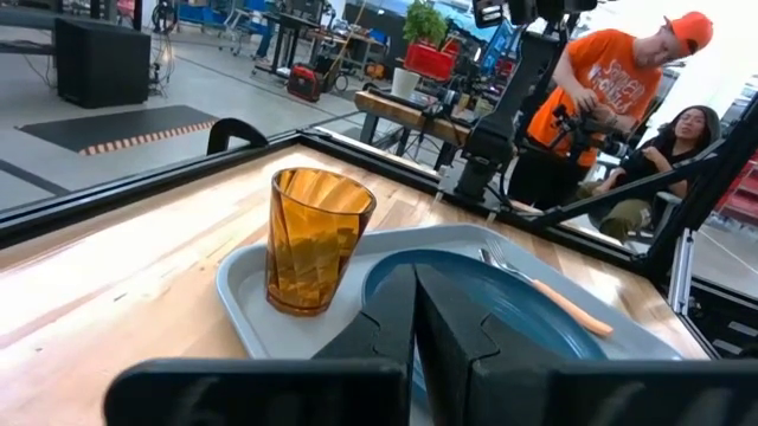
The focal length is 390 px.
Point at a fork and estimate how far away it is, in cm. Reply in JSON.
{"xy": [598, 327], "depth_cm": 46.8}
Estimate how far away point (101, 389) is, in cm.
23.8
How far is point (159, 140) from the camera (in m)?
2.738
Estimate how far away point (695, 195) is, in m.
0.651
